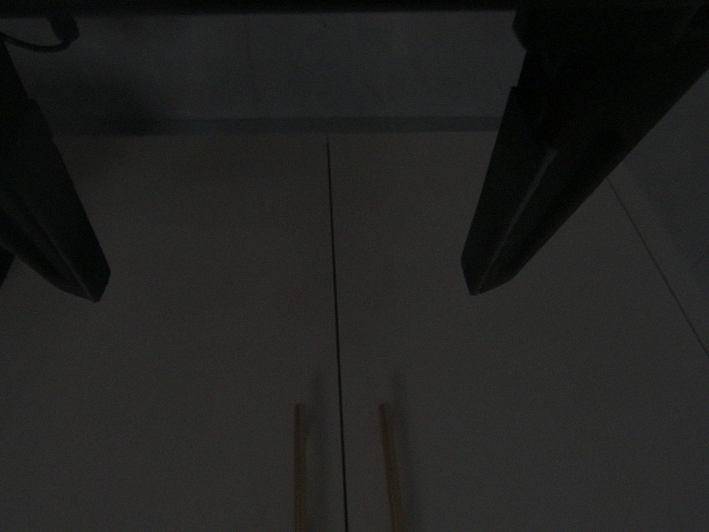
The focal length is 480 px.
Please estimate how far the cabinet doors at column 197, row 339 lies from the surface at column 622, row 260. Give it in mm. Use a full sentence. The real-world distance between the cabinet doors at column 197, row 339 and the surface at column 622, row 260 is approximately 488mm.
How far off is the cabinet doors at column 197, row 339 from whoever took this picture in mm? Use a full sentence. The cabinet doors at column 197, row 339 sit 492mm from the camera.
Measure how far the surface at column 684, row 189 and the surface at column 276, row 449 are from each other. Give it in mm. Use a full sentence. Measured point to point, the surface at column 684, row 189 and the surface at column 276, row 449 are 537mm apart.
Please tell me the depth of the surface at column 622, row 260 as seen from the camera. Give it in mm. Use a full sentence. Relative to the camera, the surface at column 622, row 260 sits at a depth of 586mm.
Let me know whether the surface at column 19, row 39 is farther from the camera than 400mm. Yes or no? Yes.
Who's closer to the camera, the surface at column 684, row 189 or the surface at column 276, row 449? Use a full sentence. Weighing the surface at column 684, row 189 against the surface at column 276, row 449 for camera distance, the nearer is the surface at column 276, row 449.
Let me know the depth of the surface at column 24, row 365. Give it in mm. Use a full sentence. The distance from the camera to the surface at column 24, row 365 is 462mm.
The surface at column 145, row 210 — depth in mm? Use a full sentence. The z-distance from the camera to the surface at column 145, row 210 is 603mm.
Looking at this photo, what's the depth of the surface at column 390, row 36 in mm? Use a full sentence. The estimated depth of the surface at column 390, row 36 from the camera is 716mm.
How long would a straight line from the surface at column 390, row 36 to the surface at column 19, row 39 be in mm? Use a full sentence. Between the surface at column 390, row 36 and the surface at column 19, row 39, the distance is 542mm.
